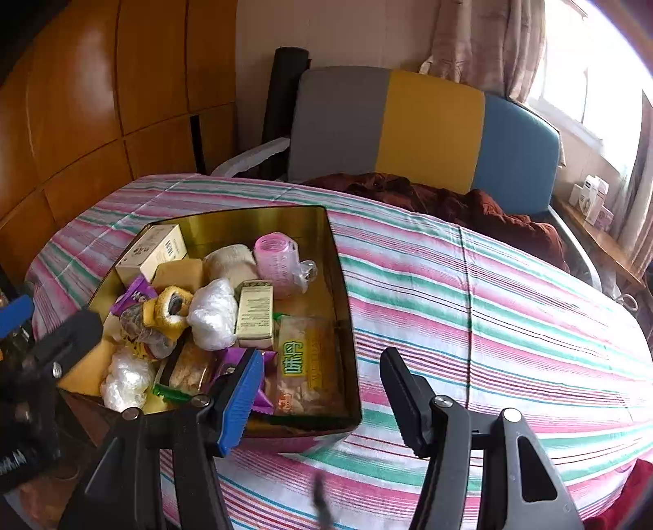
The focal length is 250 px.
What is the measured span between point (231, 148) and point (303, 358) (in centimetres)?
145.1

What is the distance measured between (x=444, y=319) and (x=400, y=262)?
0.104 metres

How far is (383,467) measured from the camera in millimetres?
151

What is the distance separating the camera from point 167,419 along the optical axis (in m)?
0.065

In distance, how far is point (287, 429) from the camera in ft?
0.567

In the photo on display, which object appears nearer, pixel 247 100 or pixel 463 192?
pixel 463 192

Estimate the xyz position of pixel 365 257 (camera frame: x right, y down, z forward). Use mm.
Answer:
(61, -36, 334)

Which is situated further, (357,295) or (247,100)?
(247,100)

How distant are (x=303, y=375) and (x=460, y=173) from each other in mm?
926

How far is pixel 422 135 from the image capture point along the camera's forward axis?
75.2 cm

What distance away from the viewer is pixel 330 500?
133 millimetres

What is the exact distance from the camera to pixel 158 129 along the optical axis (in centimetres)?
75.4

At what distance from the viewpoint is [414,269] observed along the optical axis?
321mm

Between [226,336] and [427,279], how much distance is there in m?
0.253

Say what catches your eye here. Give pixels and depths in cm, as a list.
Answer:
- striped tablecloth (469, 318): 26.4 cm
- yellow snack bag (304, 359): 19.2 cm
- gold tin box (347, 310): 20.2 cm
- cream carton (153, 253): 25.9 cm
- yellow sock roll (172, 306): 18.8 cm
- pink roller (278, 257): 23.6 cm

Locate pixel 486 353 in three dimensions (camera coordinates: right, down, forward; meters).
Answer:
(0.185, 0.077, 0.228)

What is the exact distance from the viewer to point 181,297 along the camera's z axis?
0.210m

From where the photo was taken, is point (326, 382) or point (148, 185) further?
point (148, 185)
